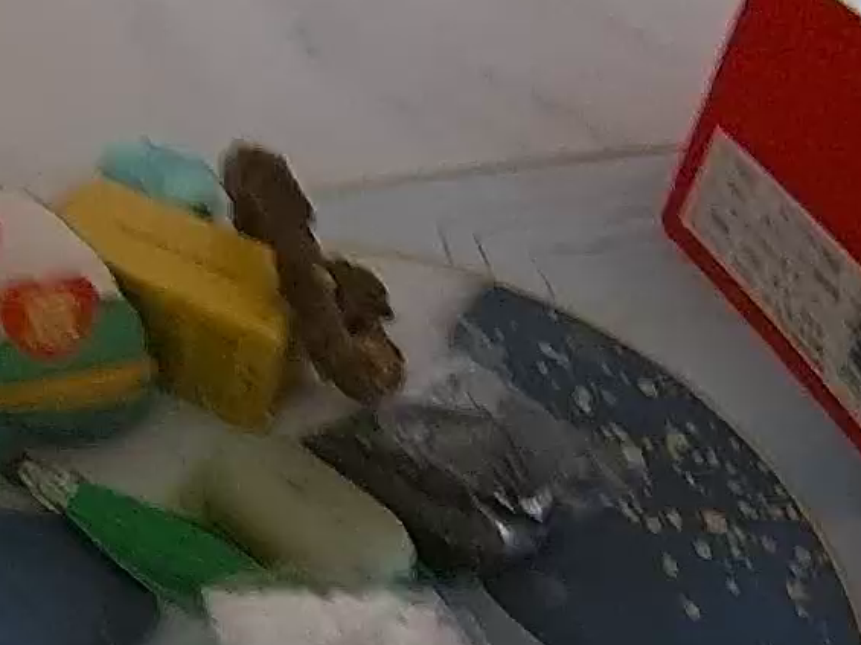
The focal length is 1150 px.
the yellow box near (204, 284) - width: 36 millimeters.
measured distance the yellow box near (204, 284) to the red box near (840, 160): 187 millimeters.
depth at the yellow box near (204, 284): 270 millimeters.
